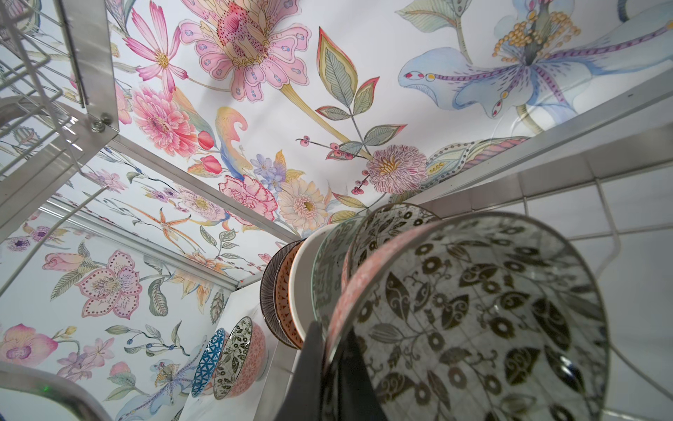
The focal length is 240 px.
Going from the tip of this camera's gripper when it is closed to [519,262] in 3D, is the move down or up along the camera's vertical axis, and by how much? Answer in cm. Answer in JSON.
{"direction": "up", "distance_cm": 2.3}

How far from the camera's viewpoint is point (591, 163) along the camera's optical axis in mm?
152

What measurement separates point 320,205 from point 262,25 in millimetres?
275

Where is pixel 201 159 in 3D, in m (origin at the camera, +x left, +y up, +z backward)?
(0.230, 0.068, -0.428)

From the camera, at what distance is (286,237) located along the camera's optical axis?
344 mm

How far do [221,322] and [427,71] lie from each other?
2.636 ft

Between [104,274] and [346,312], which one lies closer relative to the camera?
[346,312]

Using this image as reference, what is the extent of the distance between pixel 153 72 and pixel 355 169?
309mm

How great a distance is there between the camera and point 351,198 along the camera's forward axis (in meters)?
0.42

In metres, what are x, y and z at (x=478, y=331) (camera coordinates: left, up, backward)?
(-0.081, -0.066, -0.126)

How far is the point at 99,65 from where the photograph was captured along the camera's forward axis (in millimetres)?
187

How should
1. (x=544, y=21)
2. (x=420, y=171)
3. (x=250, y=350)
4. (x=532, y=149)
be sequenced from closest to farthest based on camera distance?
(x=544, y=21) < (x=532, y=149) < (x=420, y=171) < (x=250, y=350)

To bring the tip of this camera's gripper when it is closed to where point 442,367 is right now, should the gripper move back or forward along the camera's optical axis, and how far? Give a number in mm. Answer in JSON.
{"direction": "forward", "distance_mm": 31}

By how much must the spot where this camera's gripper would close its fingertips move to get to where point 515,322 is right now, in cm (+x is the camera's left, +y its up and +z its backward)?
(-9.4, -0.7, -2.2)

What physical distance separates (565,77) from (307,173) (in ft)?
1.07

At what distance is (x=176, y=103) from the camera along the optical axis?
0.35 m

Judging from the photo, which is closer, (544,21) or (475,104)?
(544,21)

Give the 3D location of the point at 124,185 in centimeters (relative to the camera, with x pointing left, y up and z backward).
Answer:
(46.3, 2.8, -53.6)

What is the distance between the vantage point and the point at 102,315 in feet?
2.06

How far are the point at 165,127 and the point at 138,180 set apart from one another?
0.20 metres

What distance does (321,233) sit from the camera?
0.23 meters

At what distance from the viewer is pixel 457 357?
12.6 centimetres

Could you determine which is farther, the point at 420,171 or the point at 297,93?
the point at 420,171

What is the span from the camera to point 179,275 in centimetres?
76.7

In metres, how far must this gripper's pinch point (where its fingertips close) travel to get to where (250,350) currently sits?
0.35

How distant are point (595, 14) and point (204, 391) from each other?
2.329ft

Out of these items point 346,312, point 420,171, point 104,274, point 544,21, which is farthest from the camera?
point 104,274
